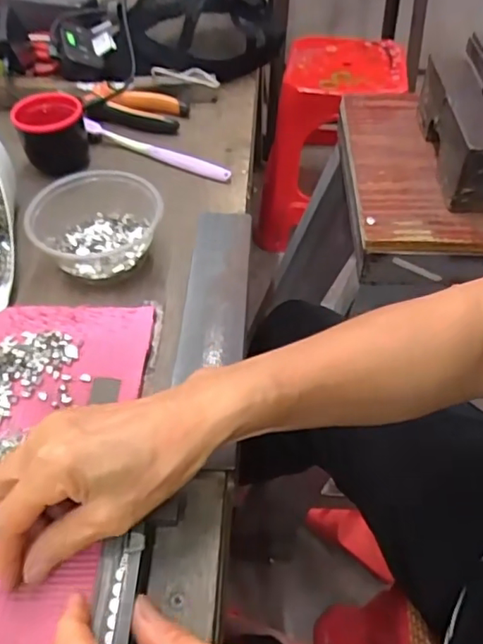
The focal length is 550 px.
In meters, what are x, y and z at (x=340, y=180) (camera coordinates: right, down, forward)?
(0.142, -0.203, 0.777)

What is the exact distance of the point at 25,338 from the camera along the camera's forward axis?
1.370 feet

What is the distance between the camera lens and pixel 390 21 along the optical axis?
173.5 cm

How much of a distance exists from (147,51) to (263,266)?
2.897 ft

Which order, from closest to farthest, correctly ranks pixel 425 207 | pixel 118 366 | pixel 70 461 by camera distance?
pixel 70 461 < pixel 118 366 < pixel 425 207

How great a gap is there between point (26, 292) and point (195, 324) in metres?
0.151

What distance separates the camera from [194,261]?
0.473m

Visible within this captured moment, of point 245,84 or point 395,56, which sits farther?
point 395,56

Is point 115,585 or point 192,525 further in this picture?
point 192,525

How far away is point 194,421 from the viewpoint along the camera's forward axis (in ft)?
0.979

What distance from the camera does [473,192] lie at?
1.804ft

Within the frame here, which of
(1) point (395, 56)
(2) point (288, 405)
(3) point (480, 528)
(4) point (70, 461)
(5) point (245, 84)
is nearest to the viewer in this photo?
(4) point (70, 461)

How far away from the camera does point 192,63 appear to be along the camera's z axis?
2.073ft

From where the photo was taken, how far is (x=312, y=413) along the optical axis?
0.345 m

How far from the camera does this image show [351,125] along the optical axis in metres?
0.679

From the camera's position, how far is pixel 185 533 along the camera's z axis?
1.134 ft

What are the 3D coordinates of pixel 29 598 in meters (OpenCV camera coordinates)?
(-0.112, 0.146, 0.311)

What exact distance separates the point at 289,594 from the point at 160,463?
791mm

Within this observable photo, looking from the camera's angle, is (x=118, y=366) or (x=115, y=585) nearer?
(x=115, y=585)

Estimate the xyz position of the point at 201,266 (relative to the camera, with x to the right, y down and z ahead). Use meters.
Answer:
(-0.034, -0.048, 0.470)

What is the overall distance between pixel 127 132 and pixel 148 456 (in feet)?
1.392

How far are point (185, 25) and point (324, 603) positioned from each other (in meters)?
0.934

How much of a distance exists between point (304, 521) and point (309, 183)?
110.1 cm
